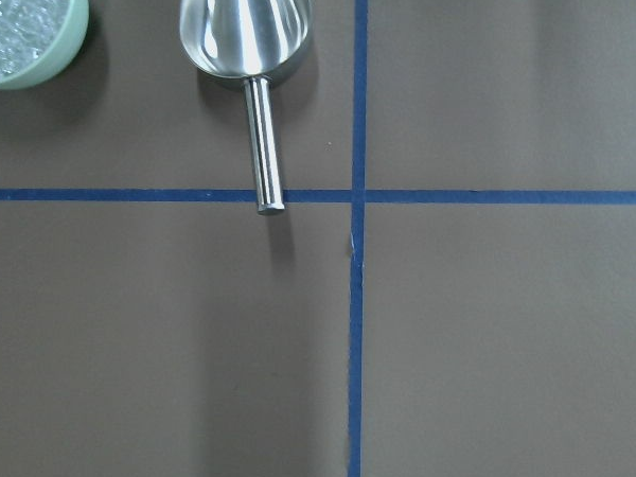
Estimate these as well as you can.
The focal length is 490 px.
Q: Give the depth of the spot at pixel (323, 331) relative to the camera.
A: 0.377 meters
Q: Give the depth of the spot at pixel (20, 207) relative to the camera.
A: 0.407 meters
Q: Give the depth of the spot at pixel (428, 31) relative to the camera.
A: 0.379 meters
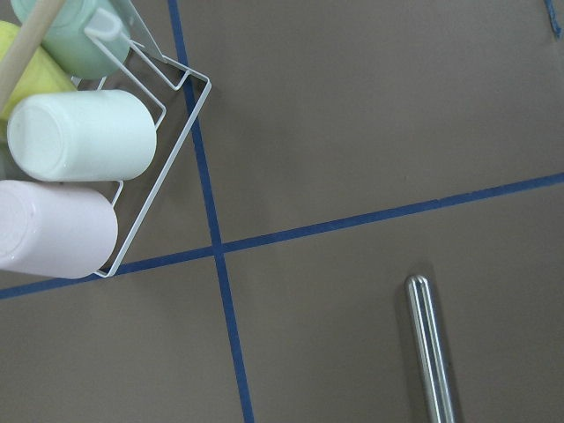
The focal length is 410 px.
Q: Give the depth of the spot at pixel (296, 396) relative to the camera.
A: 0.412 meters
Q: Give the depth of the spot at pixel (65, 211) relative to the camera.
A: 0.289 meters
Q: Give the depth of the spot at pixel (91, 104) relative to the camera.
A: 0.292 meters
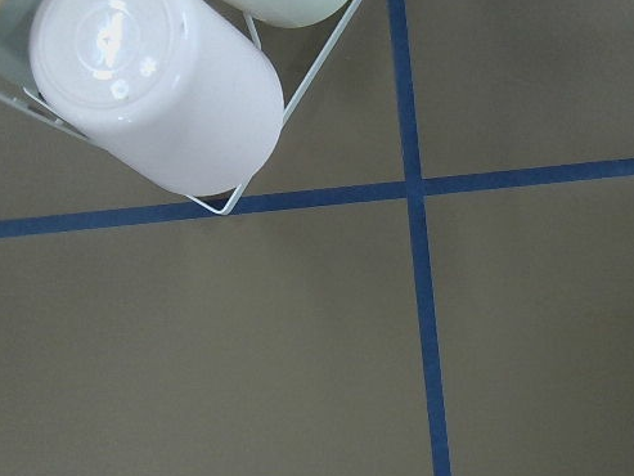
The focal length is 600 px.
Q: Give the depth of the spot at pixel (122, 28) relative to the camera.
A: 0.191 meters
Q: Give the depth of the spot at pixel (291, 376) relative to the camera.
A: 0.348 meters
Q: Give the depth of the spot at pixel (145, 282) relative to the camera.
A: 0.354 meters
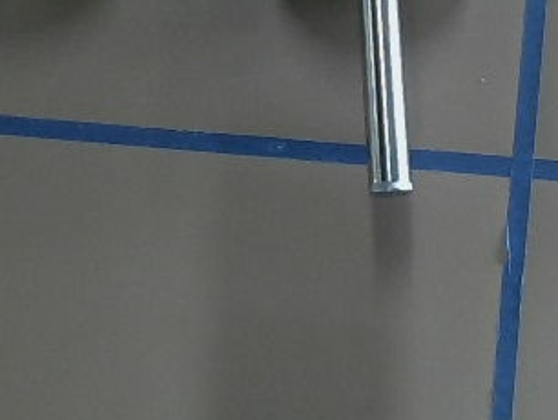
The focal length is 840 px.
Q: Give the depth of the spot at pixel (141, 99) relative to the camera.
A: 0.434 meters
Q: Give the depth of the spot at pixel (165, 196) relative to the camera.
A: 0.431 meters
Q: Give the depth of the spot at pixel (467, 265) relative to the camera.
A: 0.399 meters
